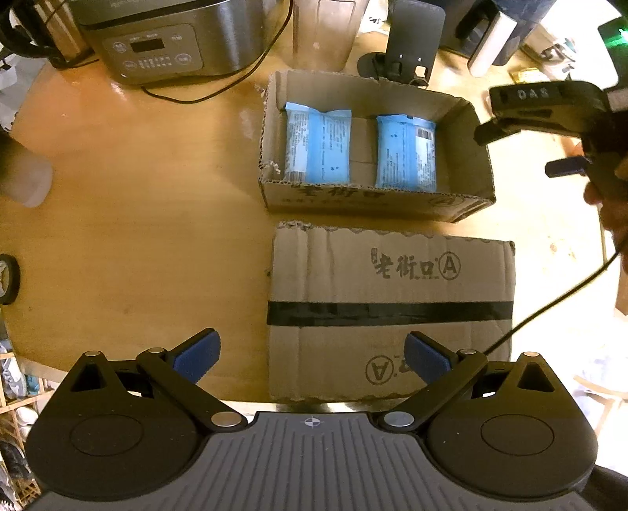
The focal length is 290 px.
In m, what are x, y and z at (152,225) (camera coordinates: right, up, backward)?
(-0.177, 0.044, -0.289)

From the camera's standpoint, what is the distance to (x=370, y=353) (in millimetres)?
209

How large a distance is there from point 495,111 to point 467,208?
137 millimetres

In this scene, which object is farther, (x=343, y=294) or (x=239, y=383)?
(x=239, y=383)

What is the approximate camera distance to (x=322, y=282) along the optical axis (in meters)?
0.21

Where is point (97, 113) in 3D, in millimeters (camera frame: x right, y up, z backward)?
(-309, 220, -294)

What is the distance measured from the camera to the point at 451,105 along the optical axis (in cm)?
27.9

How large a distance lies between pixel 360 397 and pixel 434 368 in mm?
120

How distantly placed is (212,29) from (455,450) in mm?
337

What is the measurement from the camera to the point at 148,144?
29.8 centimetres

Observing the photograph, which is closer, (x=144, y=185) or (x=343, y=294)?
(x=343, y=294)

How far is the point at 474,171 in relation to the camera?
276 mm

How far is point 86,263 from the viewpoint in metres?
0.27

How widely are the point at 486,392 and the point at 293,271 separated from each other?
0.15 meters

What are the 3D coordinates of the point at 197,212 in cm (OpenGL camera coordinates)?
(-12.3, 5.7, -29.6)

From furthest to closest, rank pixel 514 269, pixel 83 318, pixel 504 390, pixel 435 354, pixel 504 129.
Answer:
pixel 83 318
pixel 514 269
pixel 504 129
pixel 435 354
pixel 504 390

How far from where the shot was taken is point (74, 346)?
0.855 ft

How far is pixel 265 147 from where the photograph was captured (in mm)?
242

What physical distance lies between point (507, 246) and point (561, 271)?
9.49 inches

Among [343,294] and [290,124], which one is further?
[290,124]

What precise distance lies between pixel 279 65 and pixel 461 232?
1.060 ft

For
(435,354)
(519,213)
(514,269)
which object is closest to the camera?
(435,354)

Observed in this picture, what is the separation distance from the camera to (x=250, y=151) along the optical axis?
1.015 feet
